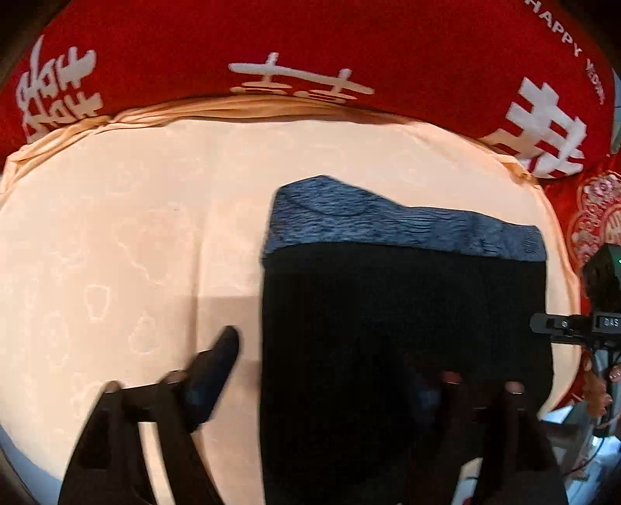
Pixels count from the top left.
Question: Find the depth of the cream patterned bedsheet at (117,233).
A) 57 mm
B) 101 mm
C) 176 mm
Answer: C)

Question: What's the z-distance of the mottled blue-grey waistband at (407,228) from the camera?
A) 130 mm
B) 234 mm
Answer: A)

Question: Measure the cream patterned bedsheet at (117,233) to the mottled blue-grey waistband at (407,228), straight line.
A) 252 mm
B) 148 mm
Answer: A)

Question: From the camera's viewpoint, is the surface at (163,336) closer in than the surface at (492,160)?
A) Yes
B) No
Answer: A)

